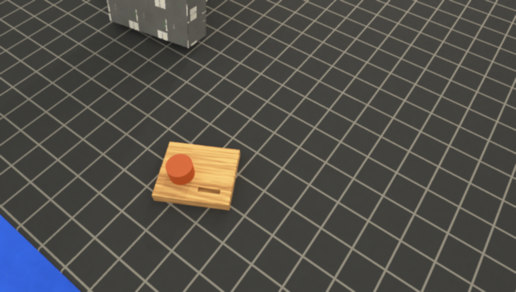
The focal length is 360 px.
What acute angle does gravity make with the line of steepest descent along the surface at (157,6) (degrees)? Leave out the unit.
13
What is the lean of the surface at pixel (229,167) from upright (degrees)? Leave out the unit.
90
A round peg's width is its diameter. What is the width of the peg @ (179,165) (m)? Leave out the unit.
0.03
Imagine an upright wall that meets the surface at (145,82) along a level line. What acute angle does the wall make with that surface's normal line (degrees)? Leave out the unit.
0
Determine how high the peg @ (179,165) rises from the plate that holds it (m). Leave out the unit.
0.02
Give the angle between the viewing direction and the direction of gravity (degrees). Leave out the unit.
34
